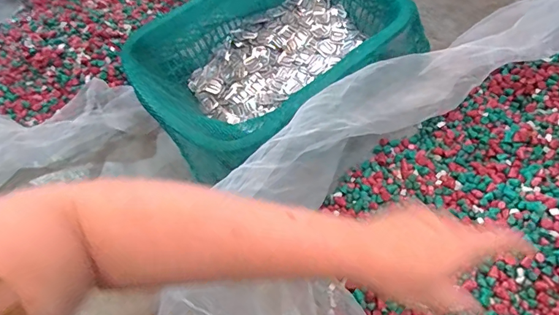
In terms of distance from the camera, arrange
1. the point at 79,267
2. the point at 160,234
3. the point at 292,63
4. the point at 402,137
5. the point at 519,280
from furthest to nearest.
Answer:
the point at 292,63 > the point at 402,137 > the point at 519,280 > the point at 160,234 > the point at 79,267

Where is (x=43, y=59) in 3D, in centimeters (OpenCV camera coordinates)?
(-49.8, -20.8, 90.8)

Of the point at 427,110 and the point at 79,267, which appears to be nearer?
the point at 79,267

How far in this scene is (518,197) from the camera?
61.0 centimetres

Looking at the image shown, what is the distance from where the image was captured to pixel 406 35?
0.687 metres

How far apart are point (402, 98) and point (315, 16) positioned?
293 millimetres

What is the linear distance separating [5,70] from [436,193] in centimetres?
92.3

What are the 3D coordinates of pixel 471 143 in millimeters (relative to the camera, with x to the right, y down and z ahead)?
(329, -23, 695)

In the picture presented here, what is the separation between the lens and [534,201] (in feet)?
1.963

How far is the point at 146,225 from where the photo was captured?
0.900 feet

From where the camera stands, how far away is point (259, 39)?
2.718 ft

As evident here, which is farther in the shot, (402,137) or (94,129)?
(94,129)

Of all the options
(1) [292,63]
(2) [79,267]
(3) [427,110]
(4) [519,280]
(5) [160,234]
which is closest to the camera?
(2) [79,267]

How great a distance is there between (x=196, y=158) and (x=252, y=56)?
29.8 centimetres

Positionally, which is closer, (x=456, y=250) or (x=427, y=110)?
(x=456, y=250)

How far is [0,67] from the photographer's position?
954 millimetres

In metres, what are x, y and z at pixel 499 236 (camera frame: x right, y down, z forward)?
(0.179, 0.064, 0.332)

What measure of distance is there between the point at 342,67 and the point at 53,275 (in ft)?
1.677

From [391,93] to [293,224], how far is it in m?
0.405

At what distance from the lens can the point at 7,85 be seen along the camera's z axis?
3.023 ft

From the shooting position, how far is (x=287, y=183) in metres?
0.565

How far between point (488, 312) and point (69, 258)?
0.503m

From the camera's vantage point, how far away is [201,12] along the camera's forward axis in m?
0.779
